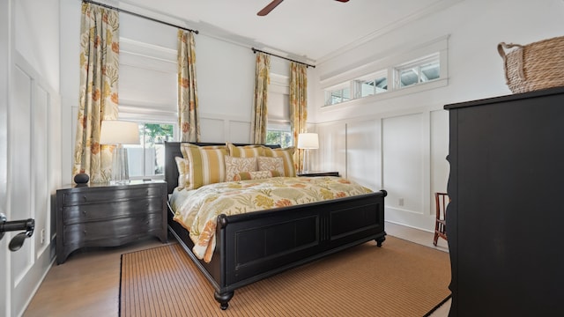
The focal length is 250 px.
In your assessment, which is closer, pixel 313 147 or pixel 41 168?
pixel 41 168

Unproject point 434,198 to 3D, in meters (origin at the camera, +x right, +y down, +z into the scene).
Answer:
(2.16, 0.57, 3.50)

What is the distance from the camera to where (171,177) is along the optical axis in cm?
360

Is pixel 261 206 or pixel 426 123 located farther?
pixel 426 123

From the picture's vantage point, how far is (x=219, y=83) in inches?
167

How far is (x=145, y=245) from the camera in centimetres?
304

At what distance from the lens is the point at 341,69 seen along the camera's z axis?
191 inches

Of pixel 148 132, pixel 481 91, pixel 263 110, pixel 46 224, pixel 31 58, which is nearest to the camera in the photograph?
pixel 31 58

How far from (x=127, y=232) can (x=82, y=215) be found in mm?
471

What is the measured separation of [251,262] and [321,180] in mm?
1428

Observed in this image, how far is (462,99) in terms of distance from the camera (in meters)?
3.20

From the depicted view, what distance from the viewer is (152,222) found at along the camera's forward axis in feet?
9.76

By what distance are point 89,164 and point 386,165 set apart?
4.26 m

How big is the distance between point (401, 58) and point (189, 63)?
3323mm

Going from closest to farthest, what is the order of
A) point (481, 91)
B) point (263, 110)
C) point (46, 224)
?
point (46, 224), point (481, 91), point (263, 110)

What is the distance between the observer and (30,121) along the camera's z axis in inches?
76.9

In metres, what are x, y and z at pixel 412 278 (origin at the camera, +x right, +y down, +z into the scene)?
(1.17, 1.08, 2.21)

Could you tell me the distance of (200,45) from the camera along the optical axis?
4023mm

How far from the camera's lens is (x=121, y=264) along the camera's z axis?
2.51 meters

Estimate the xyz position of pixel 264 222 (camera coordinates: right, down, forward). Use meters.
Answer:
(-0.14, 0.52, 2.01)

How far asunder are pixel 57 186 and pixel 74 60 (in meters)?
1.56

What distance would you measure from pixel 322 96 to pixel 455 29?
8.22ft

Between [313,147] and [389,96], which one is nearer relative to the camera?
[389,96]
